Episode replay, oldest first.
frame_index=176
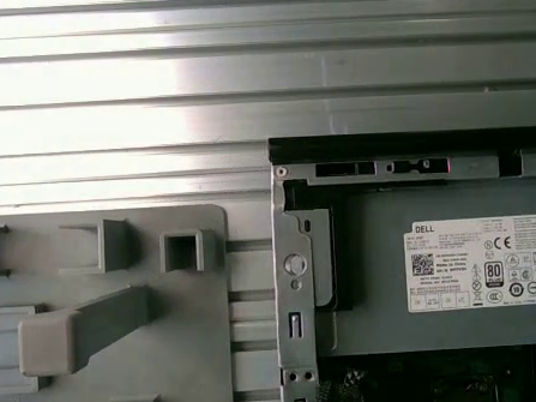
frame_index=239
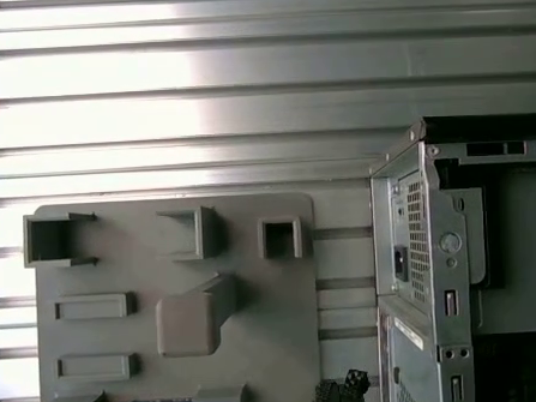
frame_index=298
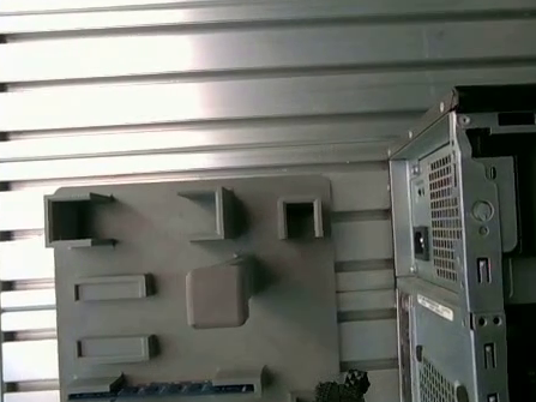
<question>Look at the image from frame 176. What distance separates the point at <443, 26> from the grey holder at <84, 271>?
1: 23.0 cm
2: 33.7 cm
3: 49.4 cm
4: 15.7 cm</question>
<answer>2: 33.7 cm</answer>
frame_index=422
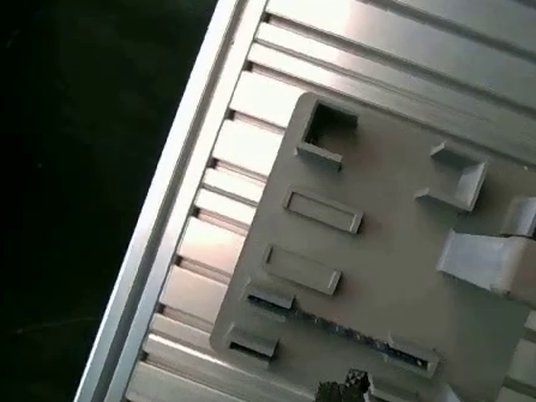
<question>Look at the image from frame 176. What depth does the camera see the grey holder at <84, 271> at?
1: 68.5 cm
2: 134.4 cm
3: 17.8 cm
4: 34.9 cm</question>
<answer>4: 34.9 cm</answer>
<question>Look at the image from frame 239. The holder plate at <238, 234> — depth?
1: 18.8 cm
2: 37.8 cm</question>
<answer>2: 37.8 cm</answer>
